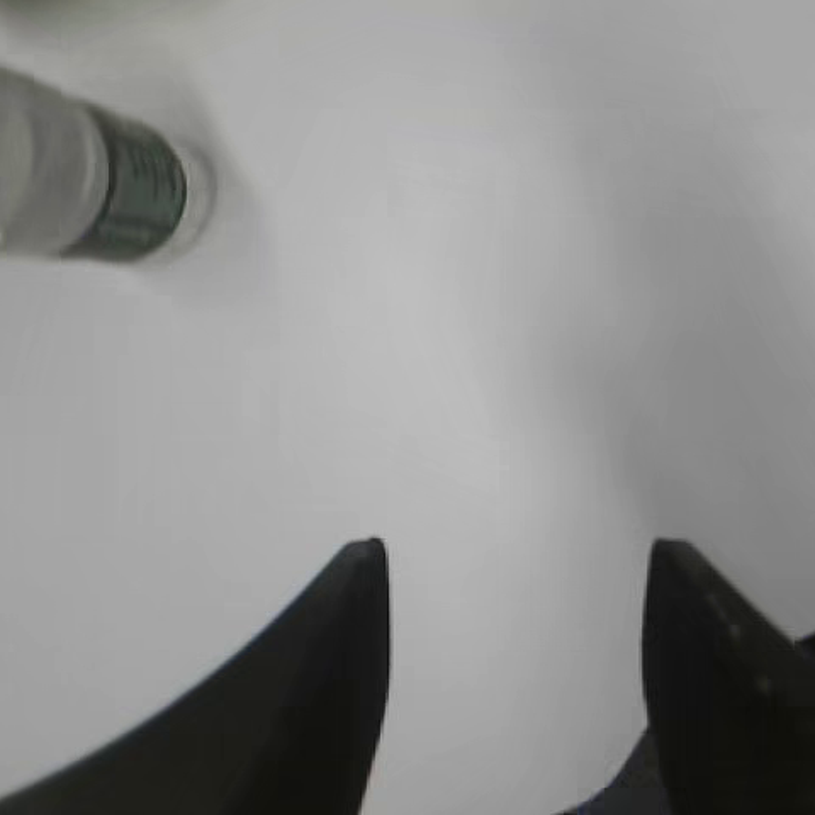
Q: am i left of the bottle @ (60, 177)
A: No
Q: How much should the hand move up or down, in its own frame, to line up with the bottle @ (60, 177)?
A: Up 42 mm
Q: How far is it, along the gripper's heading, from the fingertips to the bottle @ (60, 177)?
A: 151 mm
